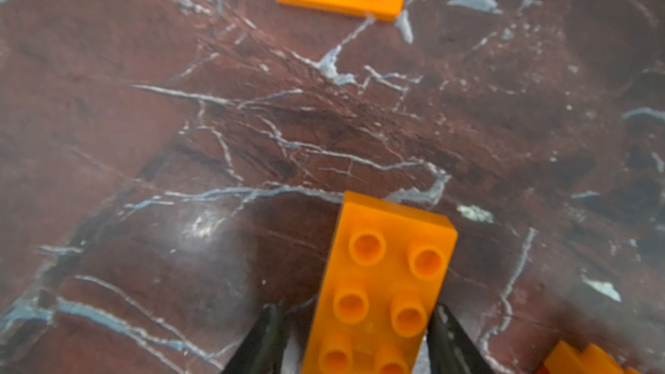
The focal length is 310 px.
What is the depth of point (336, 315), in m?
0.082
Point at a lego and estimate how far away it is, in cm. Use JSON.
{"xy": [392, 243], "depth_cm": 8.3}
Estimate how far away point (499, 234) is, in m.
0.095
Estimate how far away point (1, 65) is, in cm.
8.2
